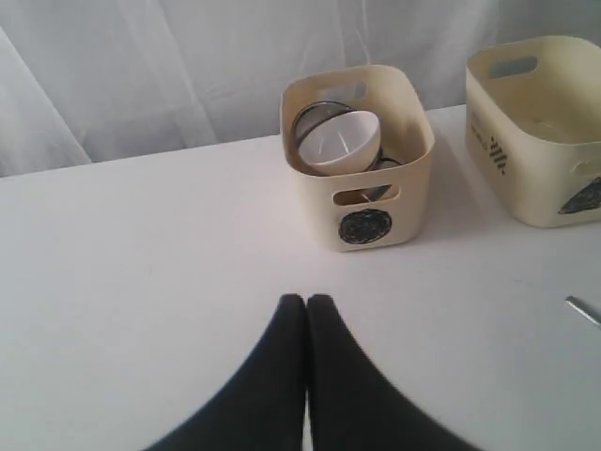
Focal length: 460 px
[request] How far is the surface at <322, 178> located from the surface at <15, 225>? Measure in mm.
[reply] Just about 572 mm.
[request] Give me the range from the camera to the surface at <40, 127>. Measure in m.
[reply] The depth is 0.90 m.
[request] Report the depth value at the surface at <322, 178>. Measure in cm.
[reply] The camera is 51 cm from the surface at <322, 178>.
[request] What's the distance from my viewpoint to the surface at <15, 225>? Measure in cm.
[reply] I'd estimate 78 cm.
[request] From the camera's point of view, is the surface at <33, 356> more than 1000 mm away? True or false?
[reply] false
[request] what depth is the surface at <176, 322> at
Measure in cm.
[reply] The camera is 58 cm from the surface at <176, 322>.
